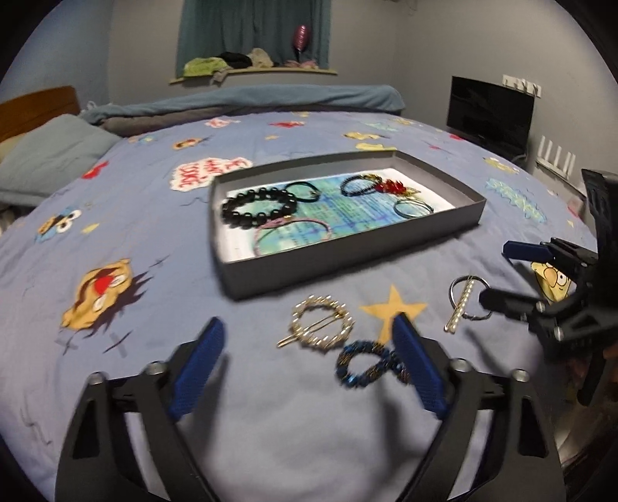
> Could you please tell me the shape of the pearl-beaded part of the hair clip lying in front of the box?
A round ring
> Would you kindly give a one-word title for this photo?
Accessories
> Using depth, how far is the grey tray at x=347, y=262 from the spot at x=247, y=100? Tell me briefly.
approx 112.6 cm
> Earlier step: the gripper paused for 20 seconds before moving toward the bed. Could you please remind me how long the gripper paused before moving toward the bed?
20 seconds
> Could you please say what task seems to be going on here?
Sorting hair accessories and bracelets
